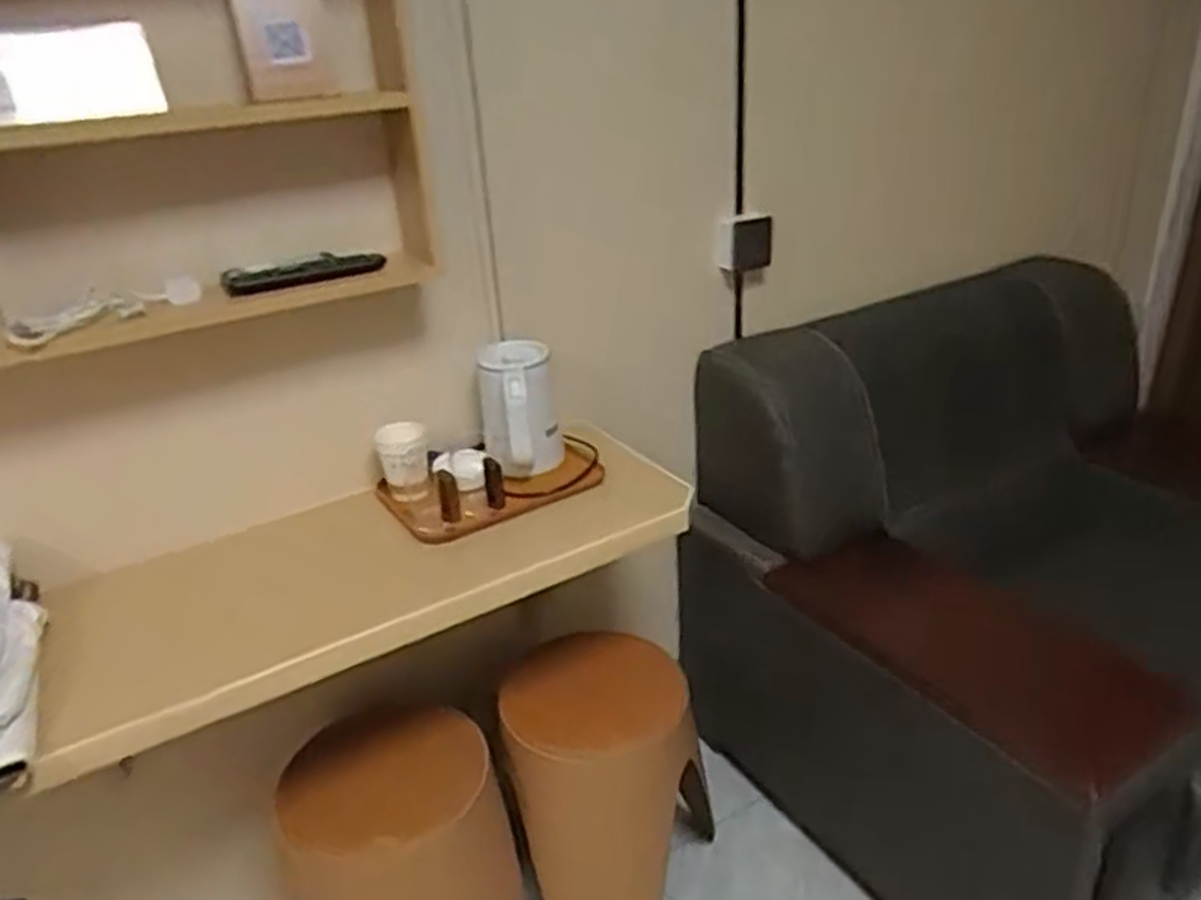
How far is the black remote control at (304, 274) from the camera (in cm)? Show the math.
Edge pixels: (220, 286), (385, 256)
Real span parallel to the image plane ≈ 21.6 cm
Span in pixels = √((385 - 220)² + (286 - 256)²) = 168 px
Focal length ≈ 900 px
Depth = focal length · real span / span in pixels = 900 · 21.6 / 168 = 115.7 cm
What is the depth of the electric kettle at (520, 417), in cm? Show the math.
Edge pixels: (507, 339), (529, 477)
Real span parallel to the image plane ≈ 20.7 cm
Span in pixels = √((529 - 507)² + (477 - 339)²) = 140 px
Depth = focal length · real span / span in pixels = 900 · 20.7 / 140 = 133.1 cm
